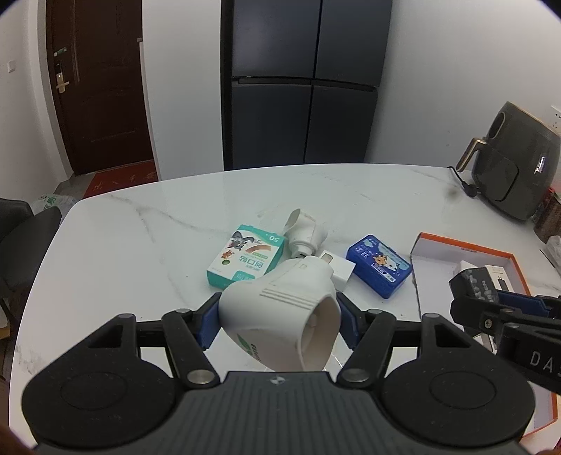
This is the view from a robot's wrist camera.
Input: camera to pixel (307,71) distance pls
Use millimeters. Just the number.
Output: 1082
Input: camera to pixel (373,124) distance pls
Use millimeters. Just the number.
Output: 1428
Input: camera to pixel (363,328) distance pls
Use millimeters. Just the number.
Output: 100
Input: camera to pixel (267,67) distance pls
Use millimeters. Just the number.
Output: 1027
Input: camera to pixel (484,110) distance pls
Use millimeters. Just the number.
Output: 700
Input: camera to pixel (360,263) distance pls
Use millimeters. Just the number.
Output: 350
